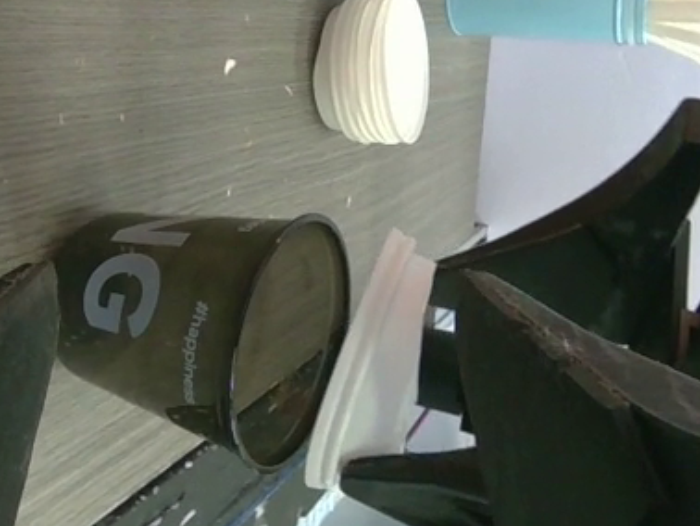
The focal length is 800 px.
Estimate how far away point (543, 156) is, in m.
0.86
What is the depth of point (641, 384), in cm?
8.6
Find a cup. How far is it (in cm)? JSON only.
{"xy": [204, 300], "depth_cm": 24.9}
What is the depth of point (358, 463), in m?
0.24
